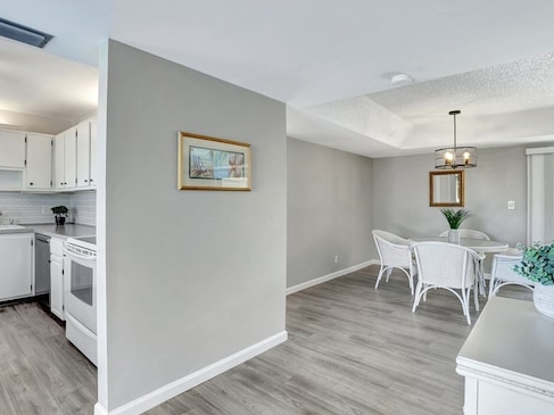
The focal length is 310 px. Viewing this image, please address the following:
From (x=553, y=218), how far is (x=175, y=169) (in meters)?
5.54

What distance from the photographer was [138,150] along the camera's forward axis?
1816mm

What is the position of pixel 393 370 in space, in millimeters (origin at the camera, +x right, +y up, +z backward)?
(877, -1256, -2559)

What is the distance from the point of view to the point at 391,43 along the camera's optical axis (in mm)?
1949

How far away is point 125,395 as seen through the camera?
179 centimetres

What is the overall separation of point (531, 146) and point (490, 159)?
0.52 metres

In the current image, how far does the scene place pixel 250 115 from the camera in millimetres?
2617

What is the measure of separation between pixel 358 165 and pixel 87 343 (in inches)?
210

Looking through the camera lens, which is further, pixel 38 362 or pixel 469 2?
pixel 38 362

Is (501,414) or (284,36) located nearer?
(501,414)

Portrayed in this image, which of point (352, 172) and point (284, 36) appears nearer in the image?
point (284, 36)

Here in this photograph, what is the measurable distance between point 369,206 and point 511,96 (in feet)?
10.3

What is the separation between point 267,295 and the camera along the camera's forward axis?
2831mm

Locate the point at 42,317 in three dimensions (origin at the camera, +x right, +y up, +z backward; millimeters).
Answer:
(-2529, -1188, -3121)

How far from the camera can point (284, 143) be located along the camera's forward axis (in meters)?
3.01

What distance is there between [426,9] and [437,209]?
16.5ft

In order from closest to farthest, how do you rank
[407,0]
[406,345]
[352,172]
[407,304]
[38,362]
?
[407,0] < [38,362] < [406,345] < [407,304] < [352,172]

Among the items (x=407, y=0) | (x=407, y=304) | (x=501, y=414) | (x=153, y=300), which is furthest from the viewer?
(x=407, y=304)

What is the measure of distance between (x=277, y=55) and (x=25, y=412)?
270cm

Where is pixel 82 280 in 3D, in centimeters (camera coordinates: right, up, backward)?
(-157, -59, -237)

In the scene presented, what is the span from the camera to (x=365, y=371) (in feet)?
8.25

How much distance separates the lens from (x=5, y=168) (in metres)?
3.59

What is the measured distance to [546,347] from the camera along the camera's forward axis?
1.20 m
